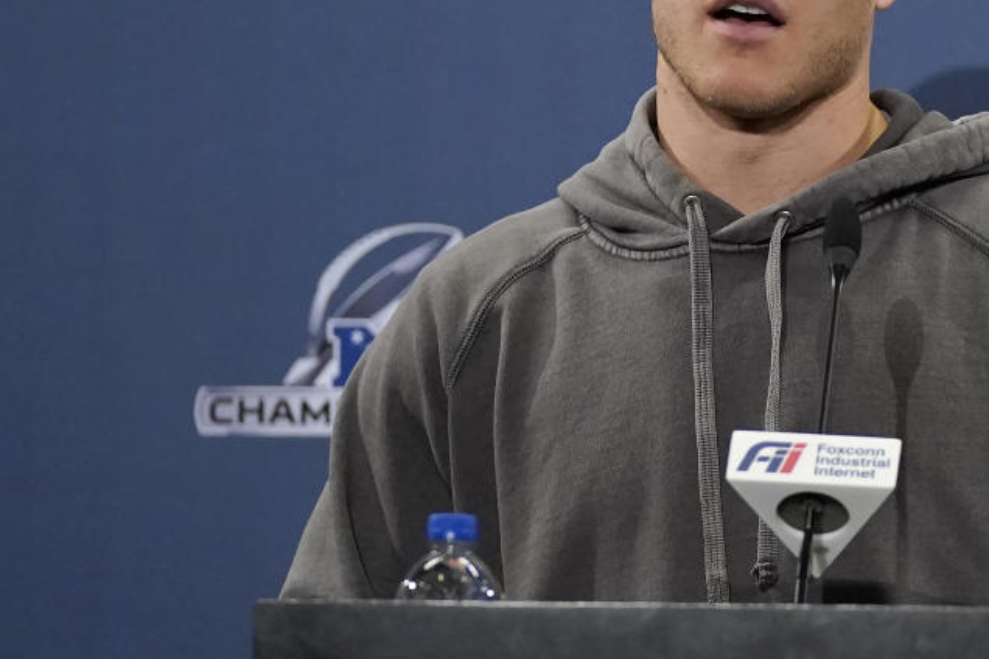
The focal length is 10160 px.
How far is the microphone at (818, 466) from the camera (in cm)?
570.0
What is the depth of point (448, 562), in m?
5.963
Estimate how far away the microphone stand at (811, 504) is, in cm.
571.3
